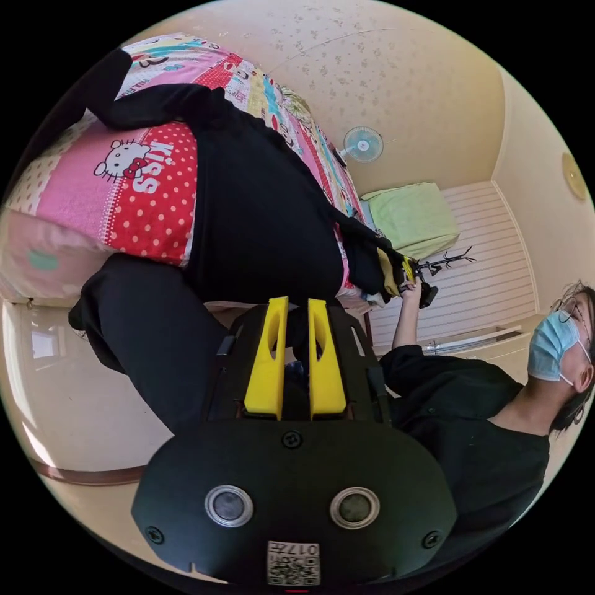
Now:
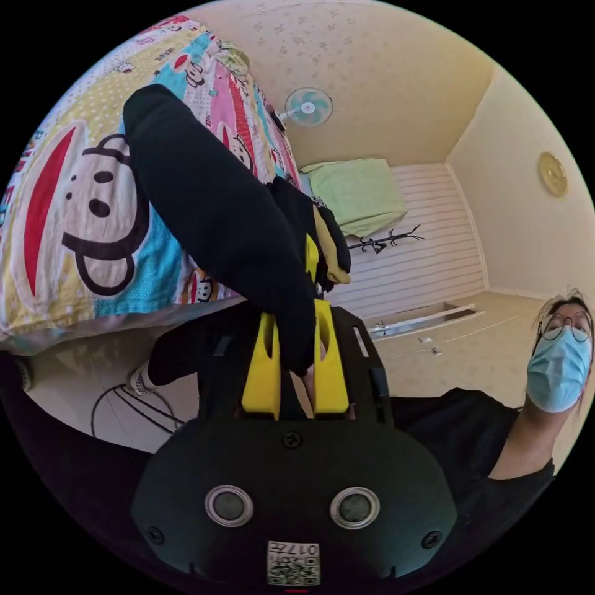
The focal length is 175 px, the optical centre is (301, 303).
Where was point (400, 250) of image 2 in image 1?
[455, 272]
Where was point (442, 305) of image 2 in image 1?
[495, 327]
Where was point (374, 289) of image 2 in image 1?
[430, 311]
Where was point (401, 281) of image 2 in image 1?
[456, 303]
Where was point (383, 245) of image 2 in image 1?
[438, 268]
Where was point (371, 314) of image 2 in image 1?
[429, 335]
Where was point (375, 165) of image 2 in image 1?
[427, 189]
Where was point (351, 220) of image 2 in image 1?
[408, 244]
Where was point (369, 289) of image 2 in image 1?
[425, 310]
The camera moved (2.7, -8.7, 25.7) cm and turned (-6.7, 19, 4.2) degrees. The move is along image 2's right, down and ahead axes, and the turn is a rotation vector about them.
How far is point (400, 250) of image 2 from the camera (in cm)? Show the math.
In image 1: (455, 272)
Lens distortion: too large to triangulate
Estimated depth: about 221.1 cm
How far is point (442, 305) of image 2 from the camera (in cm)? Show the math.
In image 1: (495, 327)
Lens distortion: too large to triangulate
Estimated depth: about 214.9 cm
